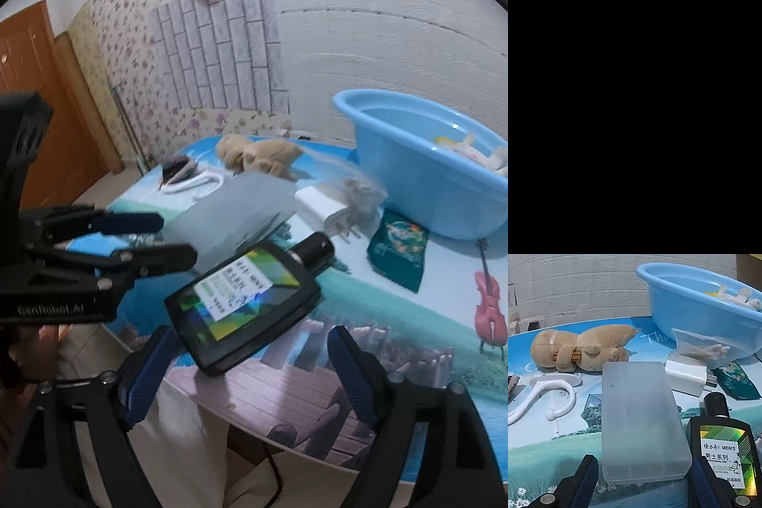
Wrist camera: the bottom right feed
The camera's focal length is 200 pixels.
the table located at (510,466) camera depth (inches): 5
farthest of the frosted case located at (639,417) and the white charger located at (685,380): white charger
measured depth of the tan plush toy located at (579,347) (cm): 19
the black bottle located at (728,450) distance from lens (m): 0.15
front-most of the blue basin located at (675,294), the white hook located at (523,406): white hook
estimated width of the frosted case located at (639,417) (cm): 6
